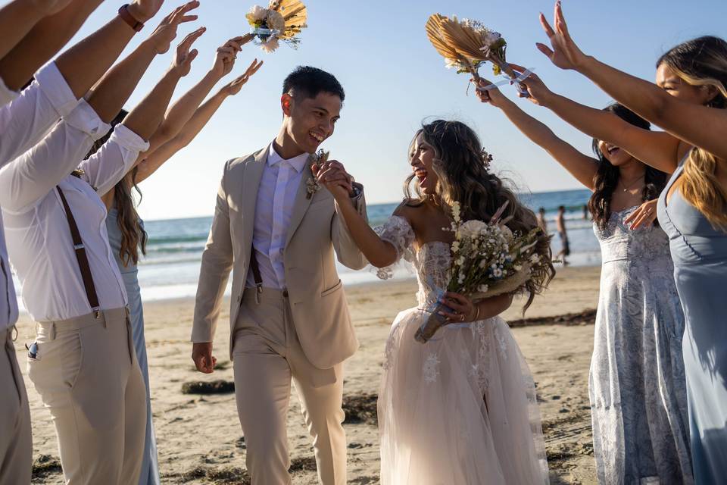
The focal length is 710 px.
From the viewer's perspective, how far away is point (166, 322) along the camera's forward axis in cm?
1616

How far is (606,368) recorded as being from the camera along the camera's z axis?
5.25 meters

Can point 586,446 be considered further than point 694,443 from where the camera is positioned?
Yes

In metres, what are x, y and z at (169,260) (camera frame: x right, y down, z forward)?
(-10.05, 0.92, 36.88)

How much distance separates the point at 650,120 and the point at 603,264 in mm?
2490

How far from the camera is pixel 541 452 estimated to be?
4531 millimetres

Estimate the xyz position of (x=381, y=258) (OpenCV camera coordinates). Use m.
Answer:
(0.11, 0.10, 4.47)

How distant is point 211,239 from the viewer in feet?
16.2

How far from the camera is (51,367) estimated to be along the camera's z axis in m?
3.40

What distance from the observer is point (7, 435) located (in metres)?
2.27

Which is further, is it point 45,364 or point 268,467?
point 268,467

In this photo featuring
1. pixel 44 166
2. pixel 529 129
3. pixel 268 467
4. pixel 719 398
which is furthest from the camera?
pixel 529 129

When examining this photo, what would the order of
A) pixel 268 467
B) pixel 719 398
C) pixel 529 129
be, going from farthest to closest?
pixel 529 129 → pixel 268 467 → pixel 719 398

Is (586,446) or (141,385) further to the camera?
(586,446)

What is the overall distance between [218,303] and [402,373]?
1397 millimetres

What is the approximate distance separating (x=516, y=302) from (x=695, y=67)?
12.0m

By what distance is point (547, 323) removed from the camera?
1280 centimetres

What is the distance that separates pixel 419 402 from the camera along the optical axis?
14.3 ft

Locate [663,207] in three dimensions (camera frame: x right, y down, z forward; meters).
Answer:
(1.55, -0.18, 3.70)

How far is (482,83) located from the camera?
4805 millimetres

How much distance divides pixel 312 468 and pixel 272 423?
1.94 m

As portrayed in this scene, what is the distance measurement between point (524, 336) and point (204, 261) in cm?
777

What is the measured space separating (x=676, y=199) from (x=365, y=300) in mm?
14565
